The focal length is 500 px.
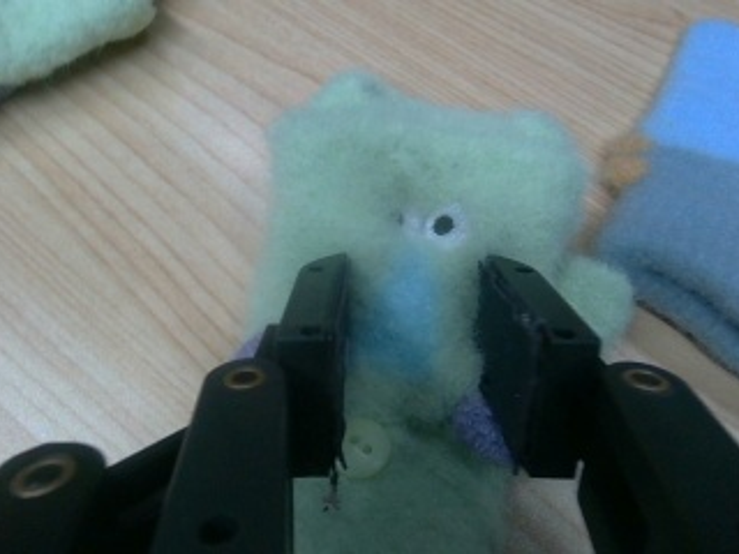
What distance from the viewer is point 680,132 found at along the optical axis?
13.4cm

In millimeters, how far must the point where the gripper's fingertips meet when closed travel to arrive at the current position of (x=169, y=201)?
67

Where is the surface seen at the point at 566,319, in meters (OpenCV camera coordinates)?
(0.028, 0.006, 0.071)

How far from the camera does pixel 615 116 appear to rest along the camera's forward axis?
0.479ft

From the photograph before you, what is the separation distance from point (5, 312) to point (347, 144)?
0.298 feet

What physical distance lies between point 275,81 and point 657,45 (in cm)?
12.0

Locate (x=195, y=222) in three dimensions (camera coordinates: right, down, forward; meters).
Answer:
(-0.044, -0.014, 0.127)

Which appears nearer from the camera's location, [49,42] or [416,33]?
[49,42]

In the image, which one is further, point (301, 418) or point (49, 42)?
point (49, 42)

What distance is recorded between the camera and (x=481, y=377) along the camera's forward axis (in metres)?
0.084

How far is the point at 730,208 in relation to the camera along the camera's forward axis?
0.117m

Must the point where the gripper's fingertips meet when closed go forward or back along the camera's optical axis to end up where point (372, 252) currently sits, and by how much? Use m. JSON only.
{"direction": "back", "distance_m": 0.023}

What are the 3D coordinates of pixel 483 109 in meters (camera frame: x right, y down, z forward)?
(0.033, -0.048, 0.145)

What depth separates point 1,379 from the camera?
4.35 inches

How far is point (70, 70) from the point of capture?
0.145 meters

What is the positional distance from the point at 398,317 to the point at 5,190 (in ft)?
0.372

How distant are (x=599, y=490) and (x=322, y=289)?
0.047 m

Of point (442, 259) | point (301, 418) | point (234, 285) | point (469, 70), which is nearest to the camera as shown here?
point (301, 418)

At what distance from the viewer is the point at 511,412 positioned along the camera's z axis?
0.244ft

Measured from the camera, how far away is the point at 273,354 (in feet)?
0.238

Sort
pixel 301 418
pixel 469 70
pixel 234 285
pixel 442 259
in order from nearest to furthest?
pixel 301 418 → pixel 442 259 → pixel 234 285 → pixel 469 70

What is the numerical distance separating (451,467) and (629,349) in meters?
0.063

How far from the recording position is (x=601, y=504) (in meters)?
0.064

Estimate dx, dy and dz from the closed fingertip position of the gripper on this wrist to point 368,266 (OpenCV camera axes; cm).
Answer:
(-0.8, -0.8, -2.4)

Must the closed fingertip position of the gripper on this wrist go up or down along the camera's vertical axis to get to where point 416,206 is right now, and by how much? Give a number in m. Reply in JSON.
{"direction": "up", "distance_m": 0.019}

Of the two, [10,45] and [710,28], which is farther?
[710,28]

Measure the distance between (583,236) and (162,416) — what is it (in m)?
0.110
